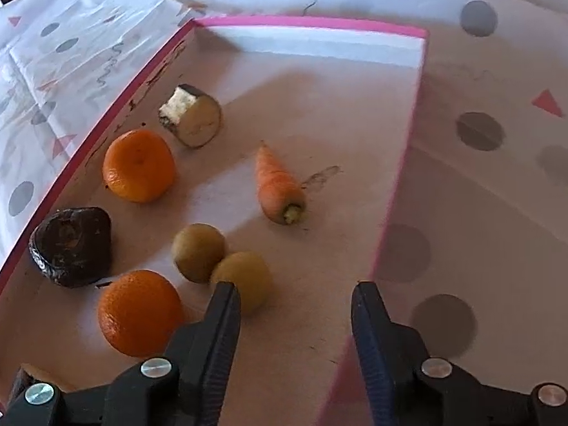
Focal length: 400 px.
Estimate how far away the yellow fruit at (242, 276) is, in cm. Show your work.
Real size ≈ 2.5 cm
Opposite edges: (224, 259), (267, 298)
Size in pixels = √((267 − 224)² + (298 − 259)²) = 58 px
Distance from the camera = focal length × real size / size in pixels = 400 × 2.5 / 58 = 17.2 cm
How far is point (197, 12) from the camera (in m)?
0.351
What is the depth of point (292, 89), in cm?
25.4
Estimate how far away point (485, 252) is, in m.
0.172
